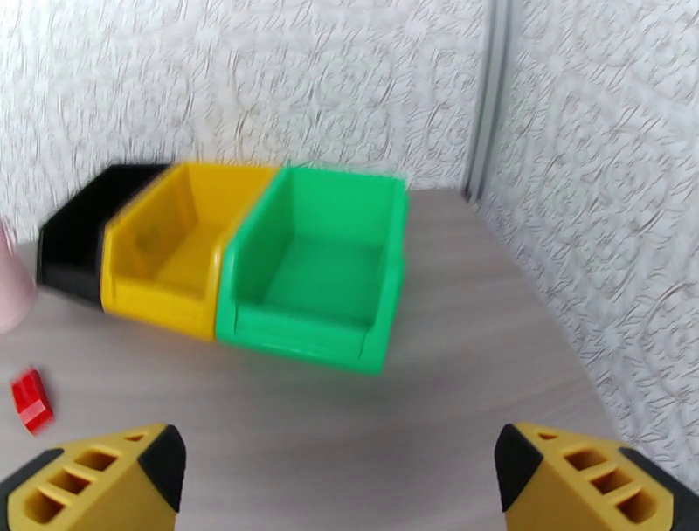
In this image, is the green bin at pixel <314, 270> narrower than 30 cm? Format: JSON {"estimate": true}
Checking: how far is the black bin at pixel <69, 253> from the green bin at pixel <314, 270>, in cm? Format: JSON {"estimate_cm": 26.6}
